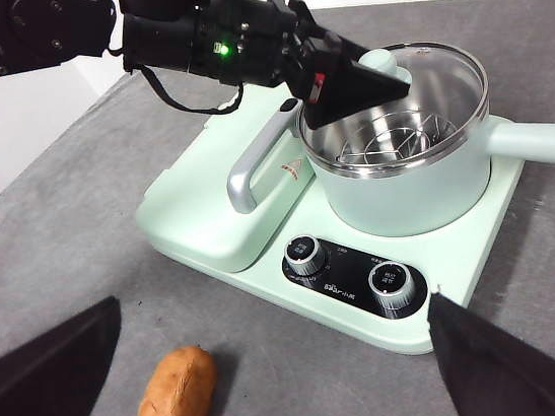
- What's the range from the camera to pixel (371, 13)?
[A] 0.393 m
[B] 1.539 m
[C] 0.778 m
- [C] 0.778 m
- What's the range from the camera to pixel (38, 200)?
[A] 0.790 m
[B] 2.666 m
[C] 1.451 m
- [A] 0.790 m
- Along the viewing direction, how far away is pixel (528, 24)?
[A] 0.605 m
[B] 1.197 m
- [A] 0.605 m
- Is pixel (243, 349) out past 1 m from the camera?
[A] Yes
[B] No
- [B] No
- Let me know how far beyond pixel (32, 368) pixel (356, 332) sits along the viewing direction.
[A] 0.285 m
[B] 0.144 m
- [A] 0.285 m
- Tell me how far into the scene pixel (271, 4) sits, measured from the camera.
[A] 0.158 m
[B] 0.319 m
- [B] 0.319 m
